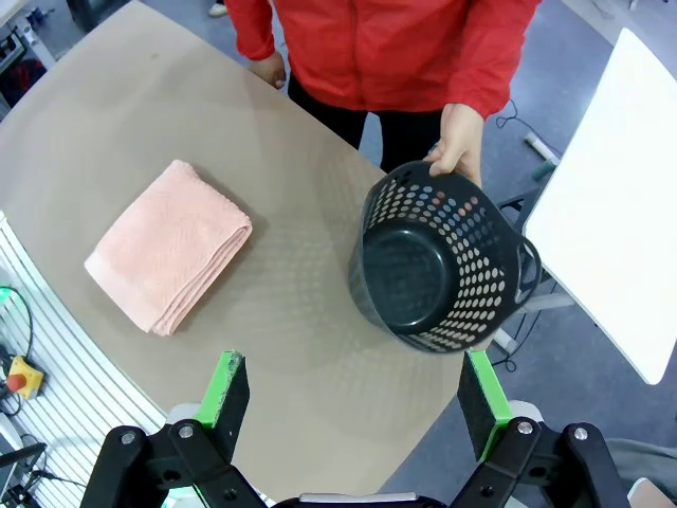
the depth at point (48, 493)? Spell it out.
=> sixty-two centimetres
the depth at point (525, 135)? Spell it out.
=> one hundred eighty-five centimetres
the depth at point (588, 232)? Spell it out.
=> seventy-six centimetres
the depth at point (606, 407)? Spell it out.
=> one hundred sixty-one centimetres
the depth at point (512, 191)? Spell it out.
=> one hundred seventy-six centimetres
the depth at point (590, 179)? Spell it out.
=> seventy-nine centimetres
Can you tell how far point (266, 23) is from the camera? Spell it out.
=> sixty-two centimetres
